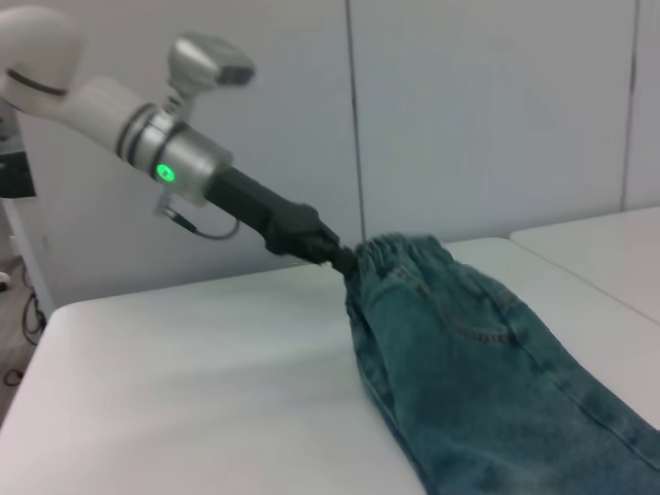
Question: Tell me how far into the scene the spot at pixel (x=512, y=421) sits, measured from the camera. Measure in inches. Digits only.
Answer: 17.2

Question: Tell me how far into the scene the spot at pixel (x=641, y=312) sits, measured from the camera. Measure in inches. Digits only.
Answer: 23.1

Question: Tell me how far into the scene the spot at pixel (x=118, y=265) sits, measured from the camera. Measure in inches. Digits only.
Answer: 29.9

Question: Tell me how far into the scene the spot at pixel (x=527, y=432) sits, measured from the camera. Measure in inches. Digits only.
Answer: 16.7

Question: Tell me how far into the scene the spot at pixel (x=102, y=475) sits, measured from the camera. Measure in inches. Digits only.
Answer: 17.0

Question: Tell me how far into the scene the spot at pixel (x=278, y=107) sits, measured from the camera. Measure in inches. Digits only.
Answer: 28.1

